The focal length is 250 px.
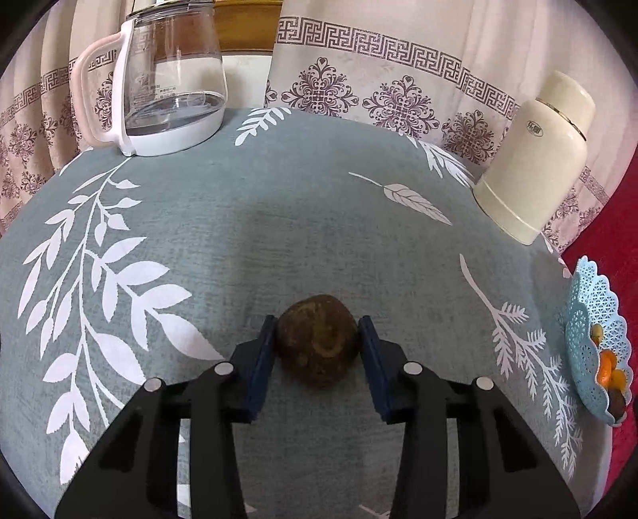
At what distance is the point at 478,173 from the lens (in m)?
0.355

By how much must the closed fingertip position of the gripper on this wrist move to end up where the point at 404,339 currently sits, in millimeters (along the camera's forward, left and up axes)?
(3, -52, -11)

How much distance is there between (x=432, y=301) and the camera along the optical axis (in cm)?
15.4

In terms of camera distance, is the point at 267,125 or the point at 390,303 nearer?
the point at 390,303

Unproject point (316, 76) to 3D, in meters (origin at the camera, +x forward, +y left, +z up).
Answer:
(0.333, 0.000, 0.316)

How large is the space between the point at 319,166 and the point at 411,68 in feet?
0.995

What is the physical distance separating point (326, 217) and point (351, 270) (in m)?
0.051

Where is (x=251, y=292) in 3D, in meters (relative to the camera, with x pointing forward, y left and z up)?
(0.136, 0.037, -0.017)

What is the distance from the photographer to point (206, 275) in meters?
0.136

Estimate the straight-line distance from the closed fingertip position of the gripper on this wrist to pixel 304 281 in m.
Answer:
0.029

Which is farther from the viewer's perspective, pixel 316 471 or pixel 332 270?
pixel 332 270

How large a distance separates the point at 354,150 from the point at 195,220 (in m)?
0.205

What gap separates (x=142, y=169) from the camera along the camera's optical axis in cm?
19.7

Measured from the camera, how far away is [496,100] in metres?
0.316

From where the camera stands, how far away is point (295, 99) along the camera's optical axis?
1.128ft

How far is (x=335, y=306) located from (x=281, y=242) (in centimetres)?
7.2

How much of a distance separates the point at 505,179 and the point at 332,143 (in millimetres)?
232

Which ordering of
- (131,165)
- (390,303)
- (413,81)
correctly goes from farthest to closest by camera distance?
(413,81) > (131,165) > (390,303)

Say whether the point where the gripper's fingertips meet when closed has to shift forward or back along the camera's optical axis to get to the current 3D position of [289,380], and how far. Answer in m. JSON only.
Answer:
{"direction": "back", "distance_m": 0.021}

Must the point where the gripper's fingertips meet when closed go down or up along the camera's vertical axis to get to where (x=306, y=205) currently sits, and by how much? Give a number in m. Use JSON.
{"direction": "up", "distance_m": 0.079}

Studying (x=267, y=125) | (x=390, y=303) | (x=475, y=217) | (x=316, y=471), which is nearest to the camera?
(x=316, y=471)

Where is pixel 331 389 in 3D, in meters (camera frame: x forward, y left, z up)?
(0.110, -0.007, -0.063)

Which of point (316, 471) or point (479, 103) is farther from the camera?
point (479, 103)

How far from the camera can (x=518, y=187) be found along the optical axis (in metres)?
0.220

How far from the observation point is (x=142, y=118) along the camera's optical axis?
200 millimetres

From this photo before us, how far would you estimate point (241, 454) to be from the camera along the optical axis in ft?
0.265

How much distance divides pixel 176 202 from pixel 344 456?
0.205 m
